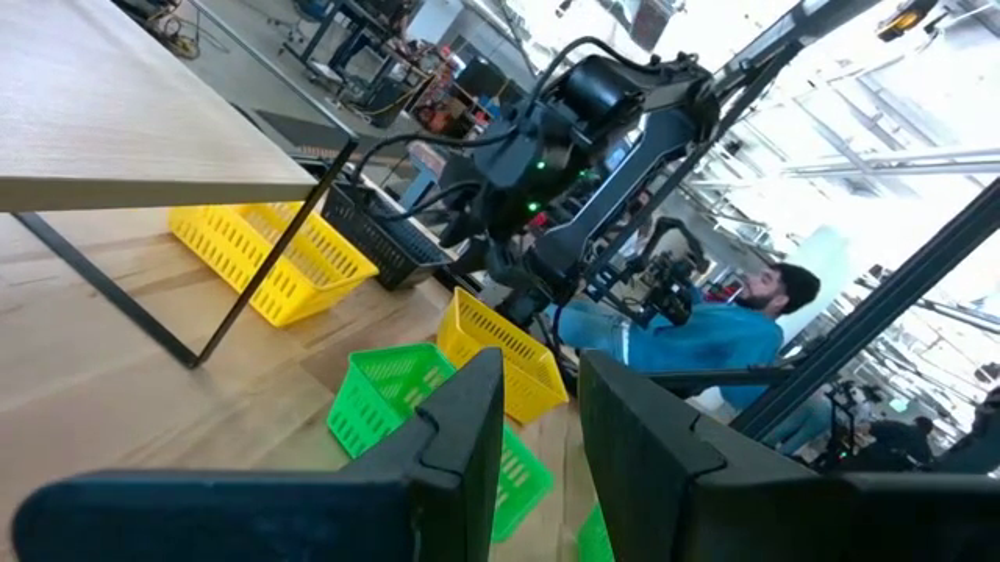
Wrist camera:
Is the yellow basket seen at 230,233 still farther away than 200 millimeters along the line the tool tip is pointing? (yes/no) yes
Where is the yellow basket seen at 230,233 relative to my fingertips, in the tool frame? Move the gripper 224 millimeters to the left, 40 millimeters down and 286 millimeters forward.
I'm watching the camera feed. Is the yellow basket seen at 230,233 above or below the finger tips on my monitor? The yellow basket seen at 230,233 appears above the finger tips in the image.
